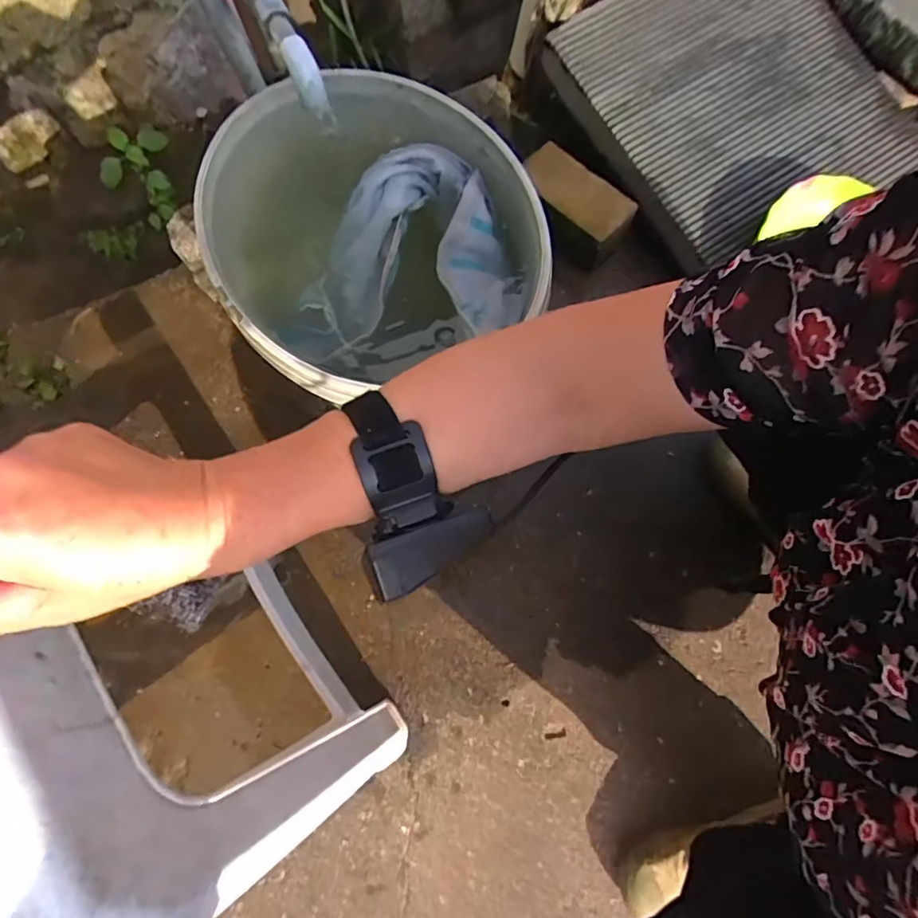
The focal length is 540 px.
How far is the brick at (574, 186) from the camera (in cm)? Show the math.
Edge pixels: (528, 157), (624, 228)
Actual span ≈ 16.1 cm
Span in pixels = √((624 - 528)² + (228 - 157)²) = 119 px
Distance from the camera = focal length · actual span / span in pixels = 540 · 16.1 / 119 = 73.1 cm
